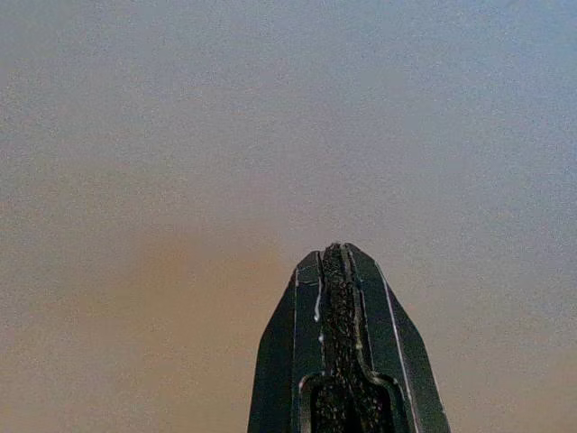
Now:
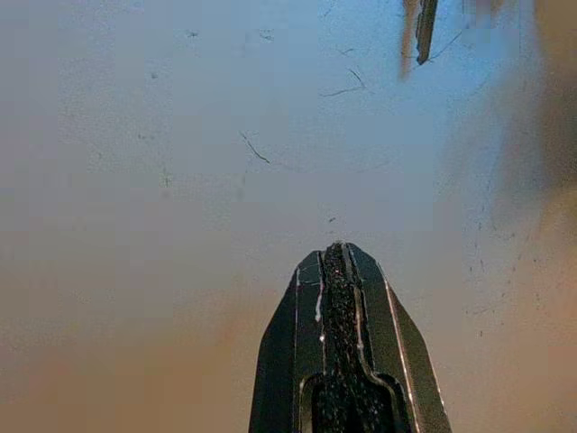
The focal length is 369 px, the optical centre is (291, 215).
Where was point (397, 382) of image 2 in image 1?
on the gripper
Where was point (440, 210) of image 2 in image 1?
out of view
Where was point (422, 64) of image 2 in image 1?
out of view
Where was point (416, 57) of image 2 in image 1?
out of view
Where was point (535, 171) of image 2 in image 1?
out of view
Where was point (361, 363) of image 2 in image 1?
on the gripper
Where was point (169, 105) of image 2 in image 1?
out of view
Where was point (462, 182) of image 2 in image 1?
out of view
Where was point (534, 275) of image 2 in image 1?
out of view
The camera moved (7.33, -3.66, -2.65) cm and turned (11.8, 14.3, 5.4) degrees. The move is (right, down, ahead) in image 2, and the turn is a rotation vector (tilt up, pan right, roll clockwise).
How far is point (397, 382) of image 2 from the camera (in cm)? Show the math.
Same point in image 1: it moves with the camera, so can't triangulate
Estimated depth: about 6.4 cm
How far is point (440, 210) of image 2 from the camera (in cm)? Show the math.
Same point in image 1: out of view, so can't triangulate
Estimated depth: about 19.5 cm
